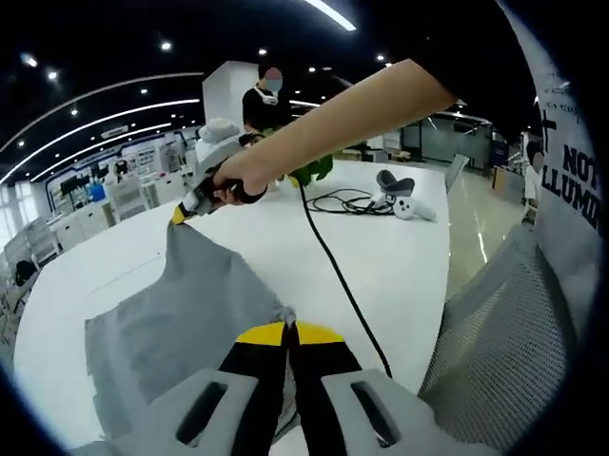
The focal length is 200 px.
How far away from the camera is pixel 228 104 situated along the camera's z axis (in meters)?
2.837

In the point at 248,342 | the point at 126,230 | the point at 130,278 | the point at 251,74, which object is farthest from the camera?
the point at 251,74

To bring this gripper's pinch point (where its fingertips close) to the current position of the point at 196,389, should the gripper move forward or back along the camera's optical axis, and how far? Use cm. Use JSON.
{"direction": "back", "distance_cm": 8.0}

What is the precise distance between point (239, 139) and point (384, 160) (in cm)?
340.4

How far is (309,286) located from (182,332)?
214mm

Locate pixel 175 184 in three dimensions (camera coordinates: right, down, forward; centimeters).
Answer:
(-165.2, -62.3, 229.7)

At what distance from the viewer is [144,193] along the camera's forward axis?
2044 mm

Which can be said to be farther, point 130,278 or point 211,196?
point 130,278

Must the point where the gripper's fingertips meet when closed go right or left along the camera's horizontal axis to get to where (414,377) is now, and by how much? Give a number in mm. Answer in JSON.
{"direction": "right", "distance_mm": 133}

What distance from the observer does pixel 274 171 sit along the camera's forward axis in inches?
8.97

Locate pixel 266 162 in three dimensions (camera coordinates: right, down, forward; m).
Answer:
(-0.036, -0.078, 0.220)

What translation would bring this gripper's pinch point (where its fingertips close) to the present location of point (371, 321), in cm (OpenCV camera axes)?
(10.2, 7.3, 11.8)

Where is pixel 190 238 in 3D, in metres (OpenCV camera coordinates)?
(-0.181, 0.013, 0.305)

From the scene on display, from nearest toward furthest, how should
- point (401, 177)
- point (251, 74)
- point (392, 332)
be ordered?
point (392, 332) < point (401, 177) < point (251, 74)

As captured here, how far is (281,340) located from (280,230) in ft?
1.424

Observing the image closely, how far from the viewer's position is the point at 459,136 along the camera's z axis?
4.101m

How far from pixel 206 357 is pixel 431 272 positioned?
1.279 feet

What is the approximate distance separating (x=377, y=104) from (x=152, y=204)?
2907 mm

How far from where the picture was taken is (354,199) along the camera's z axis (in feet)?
2.242

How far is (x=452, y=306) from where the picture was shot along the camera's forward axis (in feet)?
0.746

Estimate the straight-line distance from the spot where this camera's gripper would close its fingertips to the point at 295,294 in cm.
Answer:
19.0

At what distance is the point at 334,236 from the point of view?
1.549ft

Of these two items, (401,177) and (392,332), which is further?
(401,177)

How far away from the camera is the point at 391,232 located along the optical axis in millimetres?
466

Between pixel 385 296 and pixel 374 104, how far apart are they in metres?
0.263

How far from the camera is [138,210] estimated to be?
6.423 ft

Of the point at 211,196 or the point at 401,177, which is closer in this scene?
the point at 211,196
